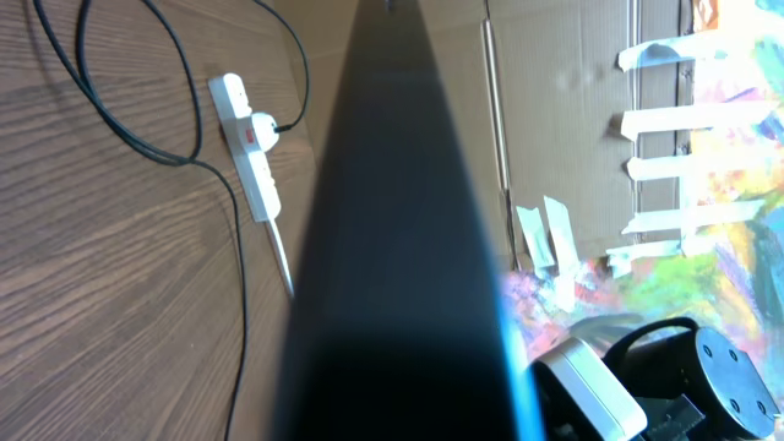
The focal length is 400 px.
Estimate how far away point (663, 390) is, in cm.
21.7
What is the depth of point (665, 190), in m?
0.974
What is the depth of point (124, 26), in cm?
37.9
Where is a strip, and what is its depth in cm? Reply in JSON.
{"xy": [739, 212], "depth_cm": 98.1}
